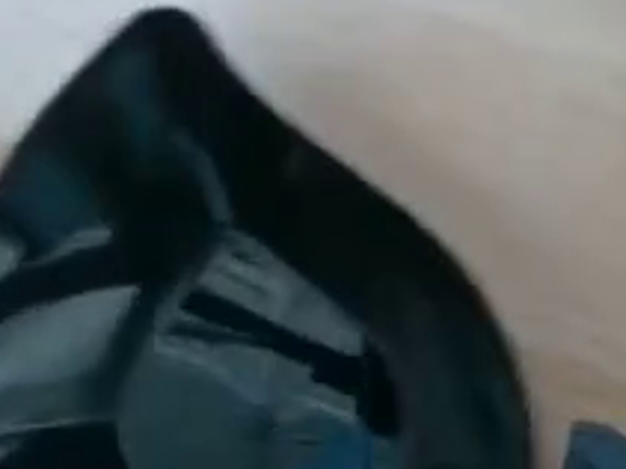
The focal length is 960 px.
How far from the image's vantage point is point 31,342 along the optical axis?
147 millimetres

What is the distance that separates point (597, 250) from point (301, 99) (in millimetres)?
46

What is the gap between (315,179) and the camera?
0.428 feet

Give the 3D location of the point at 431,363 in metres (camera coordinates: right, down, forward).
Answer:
(0.016, 0.017, 0.126)

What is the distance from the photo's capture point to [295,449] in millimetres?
133

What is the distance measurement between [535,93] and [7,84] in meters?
0.083

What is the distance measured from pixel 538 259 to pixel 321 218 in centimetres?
2.9

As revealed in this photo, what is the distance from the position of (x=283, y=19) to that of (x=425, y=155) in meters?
0.028

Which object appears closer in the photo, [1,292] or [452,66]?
[452,66]

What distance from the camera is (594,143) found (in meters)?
0.121

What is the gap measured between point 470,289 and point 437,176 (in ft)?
0.052

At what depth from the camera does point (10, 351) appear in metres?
0.149

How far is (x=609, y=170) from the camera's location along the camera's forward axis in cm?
12.1

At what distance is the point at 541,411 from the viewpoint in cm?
12.7

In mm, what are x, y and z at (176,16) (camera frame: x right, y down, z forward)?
(-19, -30, 139)

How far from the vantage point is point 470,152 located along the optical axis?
0.128m

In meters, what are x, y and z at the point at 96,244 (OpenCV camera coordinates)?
(-0.031, 0.002, 0.141)

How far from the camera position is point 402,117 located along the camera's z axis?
131 mm
